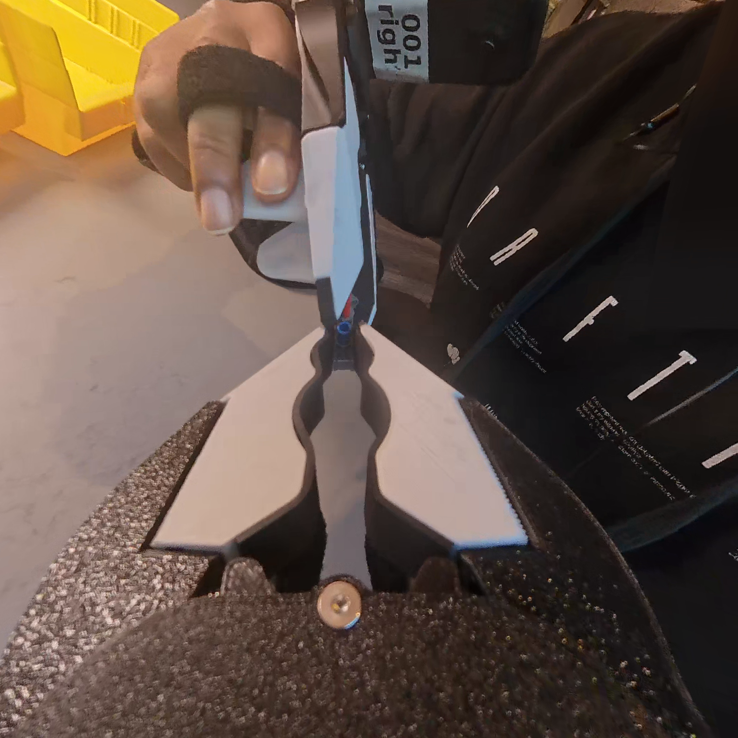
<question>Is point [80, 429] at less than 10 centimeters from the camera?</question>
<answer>nope</answer>
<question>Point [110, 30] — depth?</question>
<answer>40.8 centimeters</answer>
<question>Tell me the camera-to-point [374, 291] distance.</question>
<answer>16.7 centimeters</answer>
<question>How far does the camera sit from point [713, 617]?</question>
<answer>18.4 centimeters</answer>
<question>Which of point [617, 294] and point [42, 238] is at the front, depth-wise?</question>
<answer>point [617, 294]</answer>
